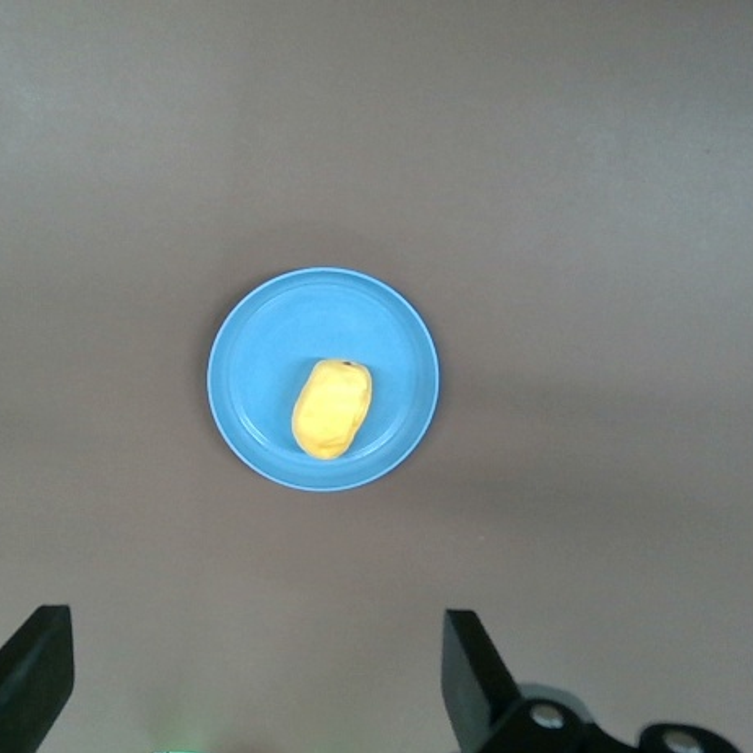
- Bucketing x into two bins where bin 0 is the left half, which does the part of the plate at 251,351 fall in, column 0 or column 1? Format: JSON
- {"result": "column 0"}
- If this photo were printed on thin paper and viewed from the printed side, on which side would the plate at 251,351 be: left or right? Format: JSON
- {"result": "left"}
